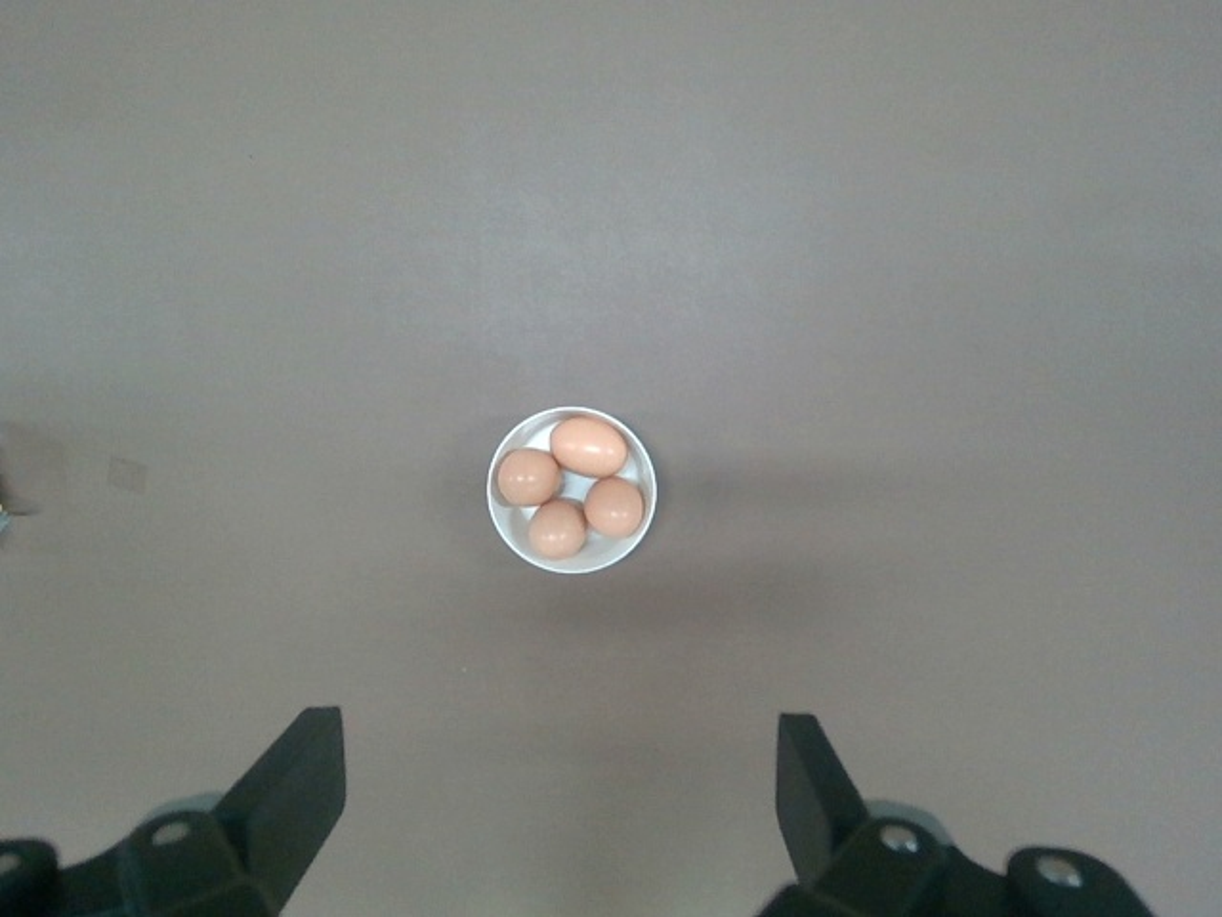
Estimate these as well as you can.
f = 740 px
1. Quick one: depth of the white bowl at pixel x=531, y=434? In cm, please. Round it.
54 cm
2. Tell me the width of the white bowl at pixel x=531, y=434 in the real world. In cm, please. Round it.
12 cm
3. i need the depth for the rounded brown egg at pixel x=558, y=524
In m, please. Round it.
0.53 m
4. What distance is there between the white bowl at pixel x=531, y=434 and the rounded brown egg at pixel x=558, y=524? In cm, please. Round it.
7 cm
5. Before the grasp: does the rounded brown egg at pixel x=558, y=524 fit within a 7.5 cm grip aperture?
yes
